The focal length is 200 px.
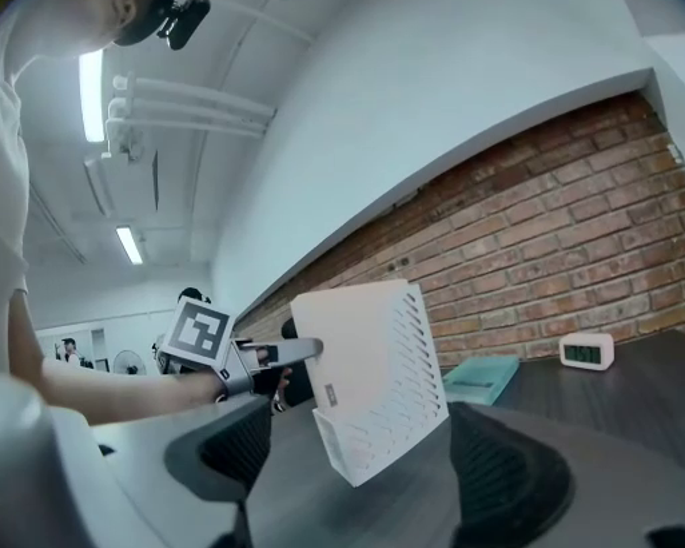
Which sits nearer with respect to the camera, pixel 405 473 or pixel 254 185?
pixel 405 473

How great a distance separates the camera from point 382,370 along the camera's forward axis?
317 millimetres

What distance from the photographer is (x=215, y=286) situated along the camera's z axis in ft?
12.129

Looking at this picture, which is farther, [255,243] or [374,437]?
[255,243]

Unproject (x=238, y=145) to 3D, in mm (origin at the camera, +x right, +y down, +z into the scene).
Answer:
(-1166, -1459, 1985)

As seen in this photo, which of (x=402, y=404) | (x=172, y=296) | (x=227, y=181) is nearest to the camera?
(x=402, y=404)

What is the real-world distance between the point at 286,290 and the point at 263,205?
709 mm

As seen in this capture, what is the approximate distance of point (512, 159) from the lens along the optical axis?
1.571 ft

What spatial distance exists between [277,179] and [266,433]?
5.140 ft

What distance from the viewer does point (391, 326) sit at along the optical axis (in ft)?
1.160

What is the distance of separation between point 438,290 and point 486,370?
0.325 m

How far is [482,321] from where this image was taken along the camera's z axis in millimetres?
560

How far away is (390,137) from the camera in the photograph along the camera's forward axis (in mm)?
670

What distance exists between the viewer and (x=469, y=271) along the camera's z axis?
0.601 metres

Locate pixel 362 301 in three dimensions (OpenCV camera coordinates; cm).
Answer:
(3.4, 4.7, 34.3)

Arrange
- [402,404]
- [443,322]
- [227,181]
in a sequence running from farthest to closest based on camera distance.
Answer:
[227,181] > [443,322] > [402,404]

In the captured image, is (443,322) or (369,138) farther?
(369,138)

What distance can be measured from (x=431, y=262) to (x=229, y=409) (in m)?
0.751

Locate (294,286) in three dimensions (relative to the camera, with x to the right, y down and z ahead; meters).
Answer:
(-0.355, 0.090, 1.471)

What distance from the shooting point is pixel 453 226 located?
0.642m

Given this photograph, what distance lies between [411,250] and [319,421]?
0.668m

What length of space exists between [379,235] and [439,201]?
29.7cm

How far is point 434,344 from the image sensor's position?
0.686 m
